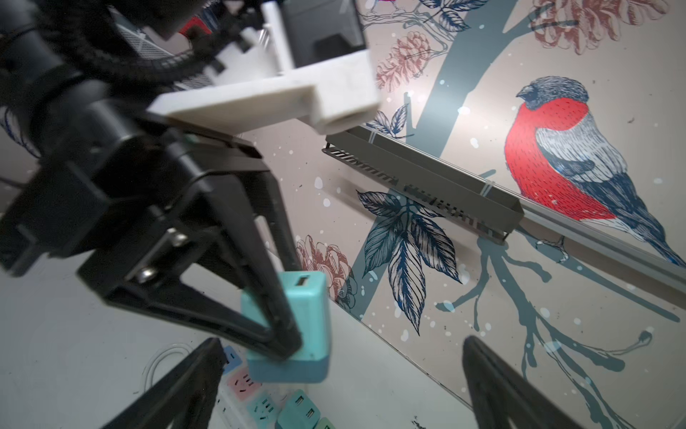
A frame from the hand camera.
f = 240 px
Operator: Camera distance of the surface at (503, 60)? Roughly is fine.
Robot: Roughly 21 inches
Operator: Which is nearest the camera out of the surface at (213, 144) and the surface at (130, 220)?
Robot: The surface at (130, 220)
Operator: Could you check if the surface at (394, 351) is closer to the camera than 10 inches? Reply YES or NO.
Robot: NO
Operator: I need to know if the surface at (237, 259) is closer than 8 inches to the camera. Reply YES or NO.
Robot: YES
